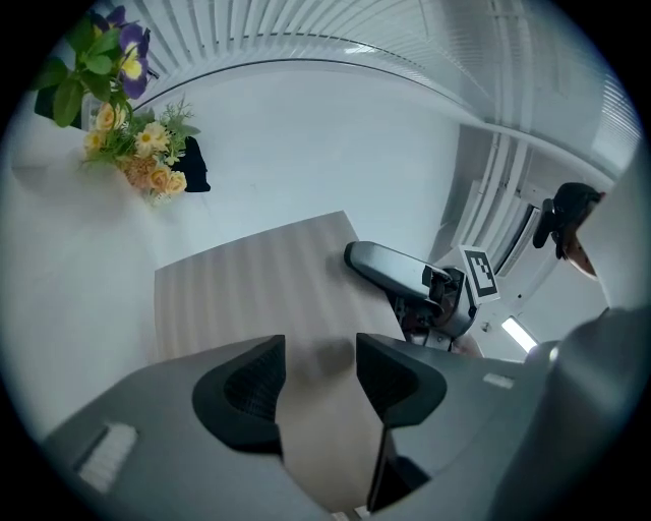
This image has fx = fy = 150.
The camera sees the spot at pixel [356, 155] at a depth of 64.7 centimeters.
The camera sees the spot at pixel [362, 330] at a depth of 11.6 centimeters.
The camera sees the spot at pixel [231, 152] at a depth of 42.5 centimeters.
The camera sees the spot at pixel [411, 215] at a depth of 112.3 centimeters.
The camera sees the spot at pixel [315, 135] at a depth of 52.1 centimeters.
